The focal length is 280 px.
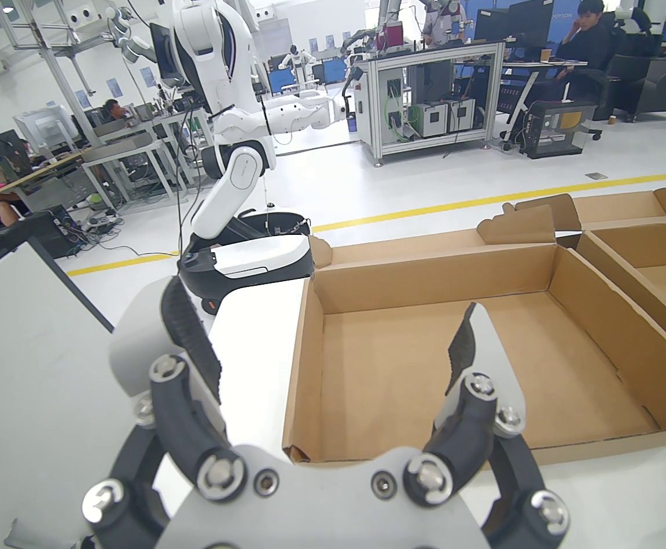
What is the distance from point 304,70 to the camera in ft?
15.65

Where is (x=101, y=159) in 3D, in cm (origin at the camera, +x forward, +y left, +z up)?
(294.2, 258.2, 129.4)

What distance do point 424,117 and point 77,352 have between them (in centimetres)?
322.8

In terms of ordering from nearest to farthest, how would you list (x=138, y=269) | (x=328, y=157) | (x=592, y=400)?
(x=592, y=400) → (x=138, y=269) → (x=328, y=157)

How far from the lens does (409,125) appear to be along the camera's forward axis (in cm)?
294.8

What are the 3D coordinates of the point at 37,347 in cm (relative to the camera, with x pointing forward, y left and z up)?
(34.7, 41.8, -10.1)

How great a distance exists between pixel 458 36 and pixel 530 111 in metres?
1.00

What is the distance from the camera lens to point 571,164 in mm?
2428

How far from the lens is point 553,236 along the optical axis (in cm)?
34.4

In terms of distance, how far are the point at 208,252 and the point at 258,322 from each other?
1123 mm

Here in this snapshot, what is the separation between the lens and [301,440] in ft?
0.68

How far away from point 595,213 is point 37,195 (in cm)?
427.0

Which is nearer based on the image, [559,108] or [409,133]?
[559,108]

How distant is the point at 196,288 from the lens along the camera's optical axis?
1361 mm

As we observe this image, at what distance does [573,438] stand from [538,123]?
316.8cm

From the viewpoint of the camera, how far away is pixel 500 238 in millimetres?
462

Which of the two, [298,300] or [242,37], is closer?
[298,300]

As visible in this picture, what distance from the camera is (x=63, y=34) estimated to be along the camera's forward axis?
286.3 cm

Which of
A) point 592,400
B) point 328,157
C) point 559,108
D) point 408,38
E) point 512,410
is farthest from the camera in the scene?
point 328,157

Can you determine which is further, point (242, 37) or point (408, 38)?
point (408, 38)

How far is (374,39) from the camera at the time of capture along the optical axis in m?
2.78

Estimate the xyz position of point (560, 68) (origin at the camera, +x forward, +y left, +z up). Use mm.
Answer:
(2544, -2144, 1948)

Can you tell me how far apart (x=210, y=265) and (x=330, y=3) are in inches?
200.22
